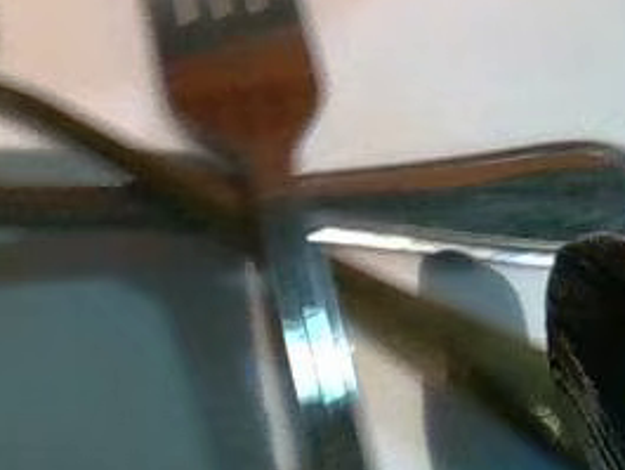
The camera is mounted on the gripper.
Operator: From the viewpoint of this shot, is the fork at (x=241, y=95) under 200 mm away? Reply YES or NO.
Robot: YES
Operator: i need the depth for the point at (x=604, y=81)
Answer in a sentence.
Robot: From the viewpoint of this photo, the point at (x=604, y=81) is 158 mm away.
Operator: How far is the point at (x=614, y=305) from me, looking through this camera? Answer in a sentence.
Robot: In this image, the depth of the point at (x=614, y=305) is roughly 93 mm.
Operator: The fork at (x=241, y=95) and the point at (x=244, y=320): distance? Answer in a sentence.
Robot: The segment joining the fork at (x=241, y=95) and the point at (x=244, y=320) has a length of 38 mm.
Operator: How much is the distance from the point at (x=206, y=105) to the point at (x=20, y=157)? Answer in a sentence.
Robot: The straight-line distance between the point at (x=206, y=105) and the point at (x=20, y=157) is 30 mm.
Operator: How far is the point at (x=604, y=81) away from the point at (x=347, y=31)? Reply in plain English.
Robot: Straight-line distance, the point at (x=604, y=81) to the point at (x=347, y=31): 41 mm.
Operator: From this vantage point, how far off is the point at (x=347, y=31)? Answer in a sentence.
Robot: From the viewpoint of this photo, the point at (x=347, y=31) is 160 mm away.
